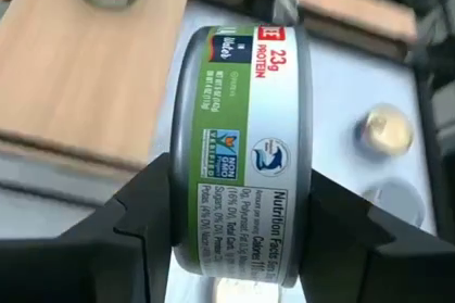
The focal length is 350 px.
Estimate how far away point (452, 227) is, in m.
0.57
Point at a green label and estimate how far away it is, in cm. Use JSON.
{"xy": [219, 118], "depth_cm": 8.4}
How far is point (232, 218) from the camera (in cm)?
8.4
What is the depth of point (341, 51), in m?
0.72
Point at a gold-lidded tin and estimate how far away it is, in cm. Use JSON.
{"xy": [384, 128], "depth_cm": 59.2}
